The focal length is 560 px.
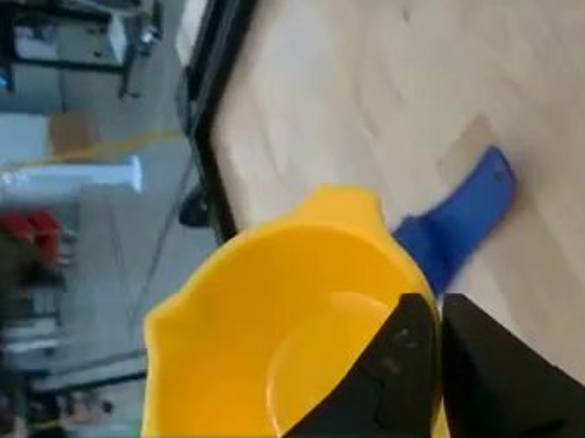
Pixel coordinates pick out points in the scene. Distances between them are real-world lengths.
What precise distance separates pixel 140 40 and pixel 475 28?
4422 mm

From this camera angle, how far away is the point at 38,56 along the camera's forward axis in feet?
15.430

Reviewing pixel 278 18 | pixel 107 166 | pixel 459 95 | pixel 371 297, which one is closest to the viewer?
pixel 371 297

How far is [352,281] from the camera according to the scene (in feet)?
0.411

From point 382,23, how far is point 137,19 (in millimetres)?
4388

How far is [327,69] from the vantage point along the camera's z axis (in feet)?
1.424

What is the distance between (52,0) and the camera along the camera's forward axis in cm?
450.2

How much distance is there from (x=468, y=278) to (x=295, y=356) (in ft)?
0.656

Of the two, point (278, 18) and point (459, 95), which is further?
point (278, 18)

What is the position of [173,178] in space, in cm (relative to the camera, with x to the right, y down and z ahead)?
(-77.2, -27.0, 393.7)

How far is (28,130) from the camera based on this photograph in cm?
554.5

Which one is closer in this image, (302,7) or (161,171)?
(302,7)

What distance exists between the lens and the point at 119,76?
4845 mm

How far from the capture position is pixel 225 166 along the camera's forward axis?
64.9 cm

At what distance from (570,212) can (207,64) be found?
47.4 centimetres

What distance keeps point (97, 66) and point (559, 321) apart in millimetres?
4898

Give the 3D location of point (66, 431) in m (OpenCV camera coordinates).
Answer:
(-1.011, 0.974, 2.745)

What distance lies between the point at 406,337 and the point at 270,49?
1.575 ft

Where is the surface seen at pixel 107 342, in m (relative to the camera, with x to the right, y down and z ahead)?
(-1.554, 1.066, 5.139)

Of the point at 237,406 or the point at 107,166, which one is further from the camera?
the point at 107,166

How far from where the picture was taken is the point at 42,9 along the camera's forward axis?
14.748 feet

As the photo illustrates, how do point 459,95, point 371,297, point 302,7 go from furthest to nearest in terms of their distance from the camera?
point 302,7
point 459,95
point 371,297

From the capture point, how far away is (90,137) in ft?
18.345
